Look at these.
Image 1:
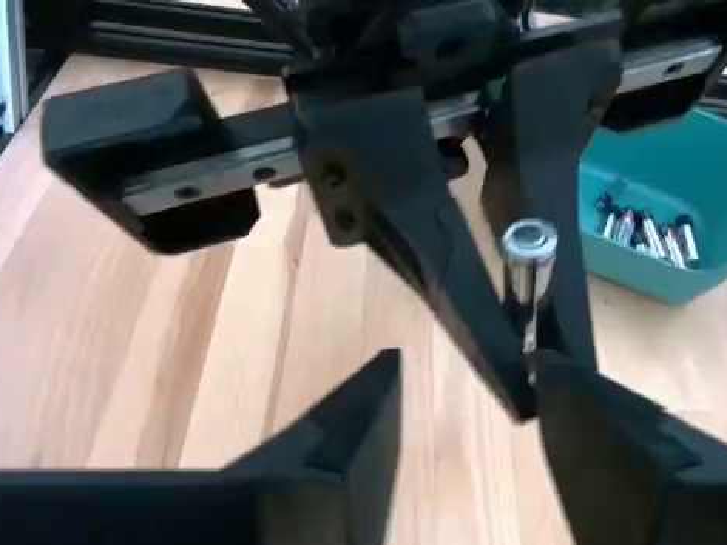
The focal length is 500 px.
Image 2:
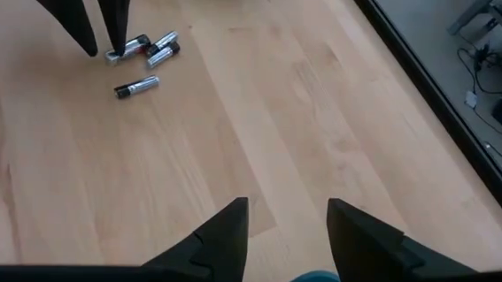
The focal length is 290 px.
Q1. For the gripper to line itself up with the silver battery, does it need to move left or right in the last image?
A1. left

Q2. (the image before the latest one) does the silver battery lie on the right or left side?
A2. right

